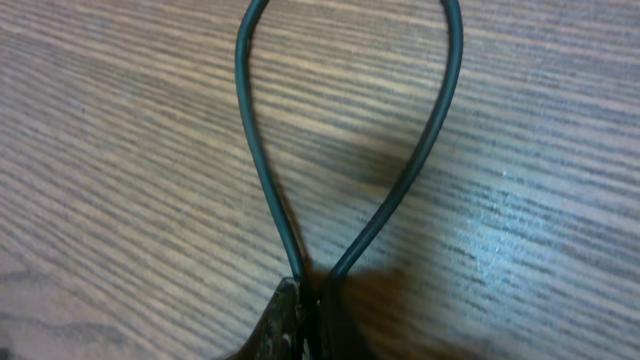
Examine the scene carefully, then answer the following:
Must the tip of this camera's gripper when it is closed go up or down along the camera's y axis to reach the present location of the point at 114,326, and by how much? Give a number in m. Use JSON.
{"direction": "down", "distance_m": 0.020}

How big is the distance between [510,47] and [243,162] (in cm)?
9.4

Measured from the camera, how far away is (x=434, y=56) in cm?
10.4

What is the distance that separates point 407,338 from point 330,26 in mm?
105

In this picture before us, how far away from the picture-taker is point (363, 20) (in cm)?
11.2

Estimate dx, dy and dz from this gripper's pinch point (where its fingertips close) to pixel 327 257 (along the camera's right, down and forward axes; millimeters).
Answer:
(4, -10, 9)

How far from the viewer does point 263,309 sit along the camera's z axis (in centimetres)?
10.6

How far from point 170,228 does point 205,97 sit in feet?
0.166

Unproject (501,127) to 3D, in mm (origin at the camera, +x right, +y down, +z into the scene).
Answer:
(55, -15, 96)

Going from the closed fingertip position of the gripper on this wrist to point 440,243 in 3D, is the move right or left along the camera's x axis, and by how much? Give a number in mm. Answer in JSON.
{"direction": "right", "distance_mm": 37}

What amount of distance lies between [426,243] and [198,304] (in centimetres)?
7.9

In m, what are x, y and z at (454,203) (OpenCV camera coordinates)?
(0.041, 0.008, 0.097)

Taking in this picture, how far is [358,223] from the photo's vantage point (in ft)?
0.337

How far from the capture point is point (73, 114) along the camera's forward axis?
13.8cm

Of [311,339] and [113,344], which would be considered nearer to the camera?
[311,339]

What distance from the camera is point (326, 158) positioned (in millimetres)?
108

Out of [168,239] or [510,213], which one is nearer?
[510,213]

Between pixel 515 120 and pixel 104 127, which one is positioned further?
pixel 104 127

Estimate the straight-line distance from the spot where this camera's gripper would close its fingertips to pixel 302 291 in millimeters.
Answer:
5

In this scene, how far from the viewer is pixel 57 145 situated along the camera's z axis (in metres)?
0.138

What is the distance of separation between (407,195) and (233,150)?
2.45 inches

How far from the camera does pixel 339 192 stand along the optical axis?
105mm

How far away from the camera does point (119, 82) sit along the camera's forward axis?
13.4cm

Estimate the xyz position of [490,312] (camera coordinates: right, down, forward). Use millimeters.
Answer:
(49, 38, 90)

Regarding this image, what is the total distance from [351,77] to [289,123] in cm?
2.6
